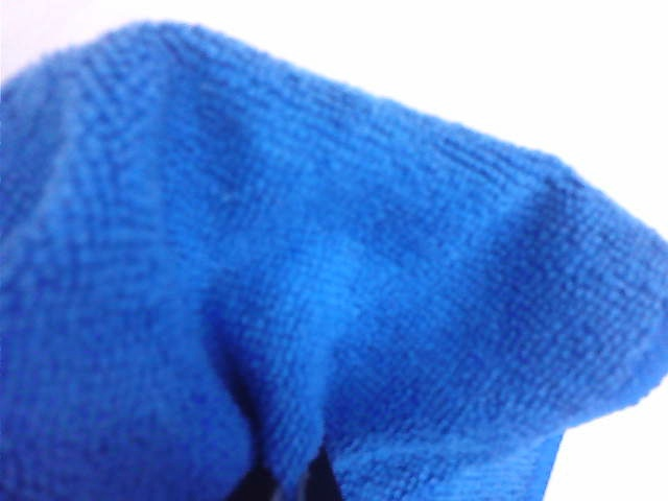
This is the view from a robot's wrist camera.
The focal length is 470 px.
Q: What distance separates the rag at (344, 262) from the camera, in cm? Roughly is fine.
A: 8
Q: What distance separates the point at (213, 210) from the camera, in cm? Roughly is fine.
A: 7
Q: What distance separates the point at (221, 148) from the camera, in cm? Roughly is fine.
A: 7
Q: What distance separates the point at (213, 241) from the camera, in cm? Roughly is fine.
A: 7
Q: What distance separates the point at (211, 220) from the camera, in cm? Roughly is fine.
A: 7
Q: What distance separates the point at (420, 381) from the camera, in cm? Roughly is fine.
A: 9
